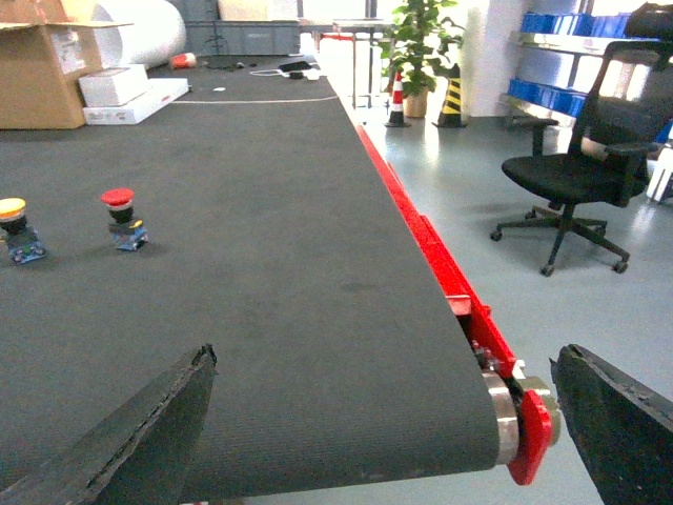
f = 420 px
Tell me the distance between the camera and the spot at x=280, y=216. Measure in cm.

about 69.0 cm

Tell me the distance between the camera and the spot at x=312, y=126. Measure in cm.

about 117.2 cm

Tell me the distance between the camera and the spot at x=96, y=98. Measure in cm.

about 115.0 cm

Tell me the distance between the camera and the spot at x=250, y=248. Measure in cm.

about 58.9 cm

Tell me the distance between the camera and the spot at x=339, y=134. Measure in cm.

about 110.9 cm

